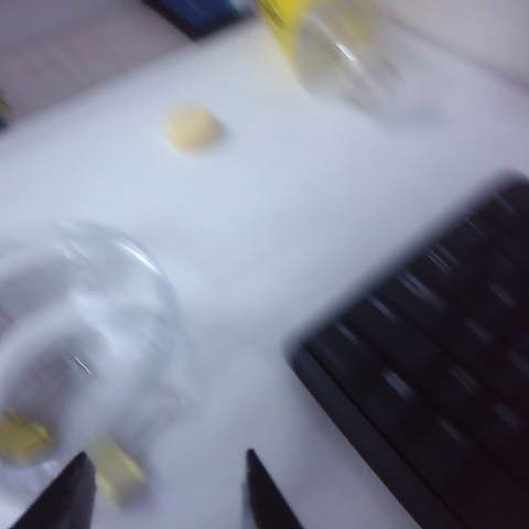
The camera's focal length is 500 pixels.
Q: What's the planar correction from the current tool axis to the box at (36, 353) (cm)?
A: left: 8.0 / down: 8.1
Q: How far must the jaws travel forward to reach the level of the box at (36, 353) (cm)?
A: 11.8
